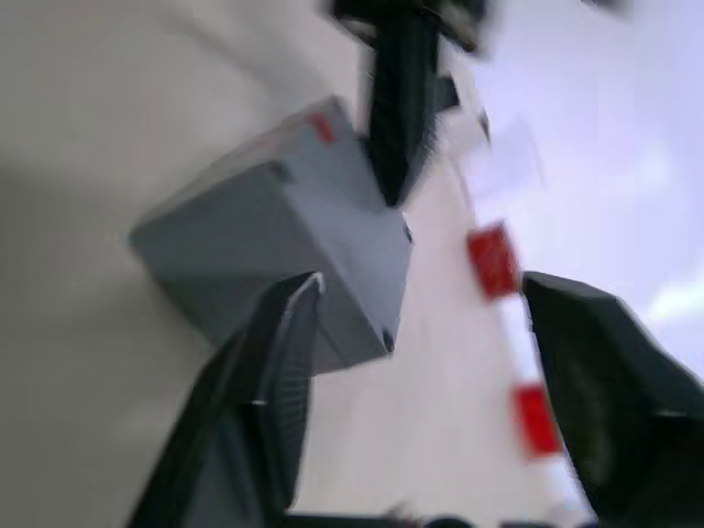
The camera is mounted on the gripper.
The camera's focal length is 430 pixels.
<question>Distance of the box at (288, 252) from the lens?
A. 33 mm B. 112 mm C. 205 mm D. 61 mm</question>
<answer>B.</answer>
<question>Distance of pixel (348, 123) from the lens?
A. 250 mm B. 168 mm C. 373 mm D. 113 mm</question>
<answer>B.</answer>
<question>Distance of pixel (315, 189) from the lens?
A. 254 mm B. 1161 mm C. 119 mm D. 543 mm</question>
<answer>C.</answer>
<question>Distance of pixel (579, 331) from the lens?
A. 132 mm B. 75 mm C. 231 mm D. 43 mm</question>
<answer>B.</answer>
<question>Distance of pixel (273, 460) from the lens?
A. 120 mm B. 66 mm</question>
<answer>B.</answer>
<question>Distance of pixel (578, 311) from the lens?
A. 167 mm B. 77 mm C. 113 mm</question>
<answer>B.</answer>
